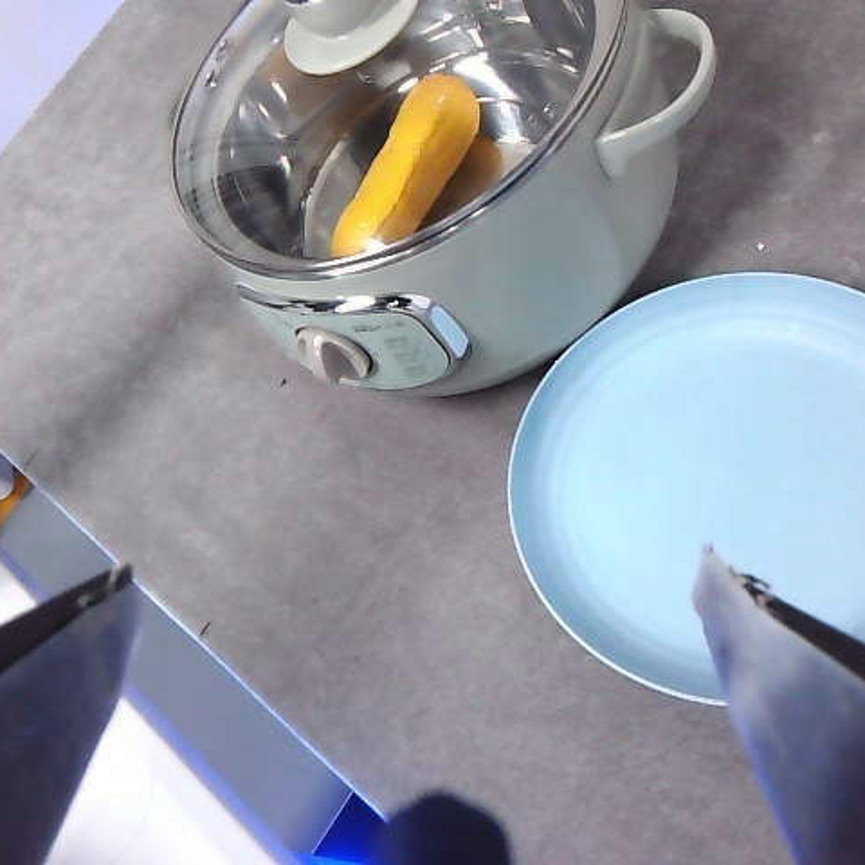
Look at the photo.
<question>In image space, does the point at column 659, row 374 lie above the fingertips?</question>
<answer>yes</answer>
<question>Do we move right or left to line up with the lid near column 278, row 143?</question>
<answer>left</answer>
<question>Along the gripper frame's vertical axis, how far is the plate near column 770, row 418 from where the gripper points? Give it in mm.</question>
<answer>60 down</answer>
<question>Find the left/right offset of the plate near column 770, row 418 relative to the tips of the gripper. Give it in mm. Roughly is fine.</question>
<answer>160 to the right</answer>
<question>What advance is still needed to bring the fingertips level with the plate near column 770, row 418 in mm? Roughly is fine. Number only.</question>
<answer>239</answer>
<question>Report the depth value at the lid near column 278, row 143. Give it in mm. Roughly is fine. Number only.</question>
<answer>466</answer>
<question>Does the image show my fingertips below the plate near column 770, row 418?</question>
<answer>yes</answer>
